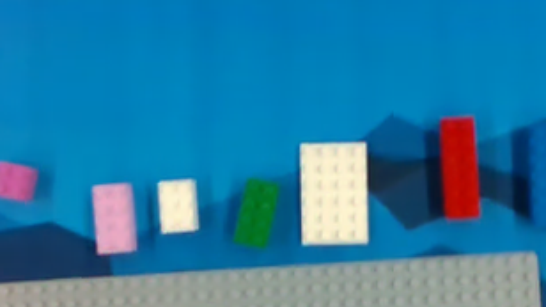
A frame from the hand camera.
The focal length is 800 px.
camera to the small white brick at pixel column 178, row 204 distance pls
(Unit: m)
The depth is 0.389 m.
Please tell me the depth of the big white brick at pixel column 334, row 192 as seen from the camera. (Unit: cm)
38.7 cm from the camera.
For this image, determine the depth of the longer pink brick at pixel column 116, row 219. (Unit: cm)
I'd say 39.2 cm.
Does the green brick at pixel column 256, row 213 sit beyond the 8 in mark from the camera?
Yes
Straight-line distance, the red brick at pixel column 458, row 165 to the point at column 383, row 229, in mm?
Best guess: 48 mm.
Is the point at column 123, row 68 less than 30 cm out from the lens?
No
